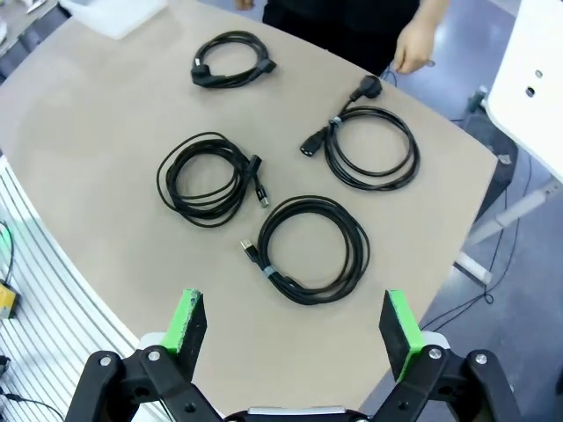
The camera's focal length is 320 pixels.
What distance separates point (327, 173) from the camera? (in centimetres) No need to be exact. 48 centimetres
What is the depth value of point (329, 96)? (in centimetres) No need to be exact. 53 centimetres
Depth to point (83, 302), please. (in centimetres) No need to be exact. 57 centimetres
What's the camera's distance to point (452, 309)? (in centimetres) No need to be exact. 120 centimetres
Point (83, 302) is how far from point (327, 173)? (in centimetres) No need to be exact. 56 centimetres
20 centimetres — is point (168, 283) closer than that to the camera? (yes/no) No
